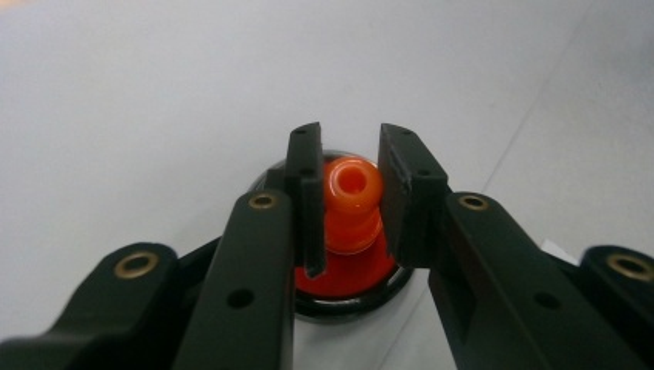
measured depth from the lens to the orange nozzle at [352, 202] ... 9.4 cm.
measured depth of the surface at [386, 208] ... 9.3 cm.
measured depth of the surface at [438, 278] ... 7.6 cm.
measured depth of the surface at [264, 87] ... 18.4 cm.
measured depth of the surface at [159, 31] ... 20.7 cm.
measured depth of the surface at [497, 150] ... 16.7 cm.
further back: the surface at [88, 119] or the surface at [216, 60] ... The surface at [216, 60].
